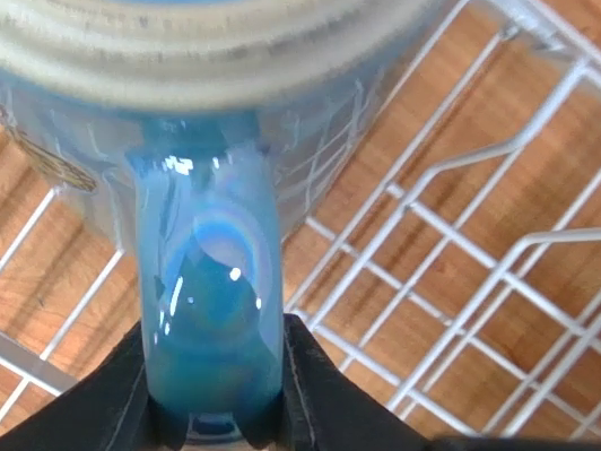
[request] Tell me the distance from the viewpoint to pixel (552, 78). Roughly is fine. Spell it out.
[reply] Twenty-eight centimetres
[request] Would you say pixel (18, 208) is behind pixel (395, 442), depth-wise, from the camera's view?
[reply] Yes
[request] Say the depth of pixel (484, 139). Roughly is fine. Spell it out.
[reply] Twenty-eight centimetres
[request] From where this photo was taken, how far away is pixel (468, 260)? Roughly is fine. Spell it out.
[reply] Twenty-eight centimetres
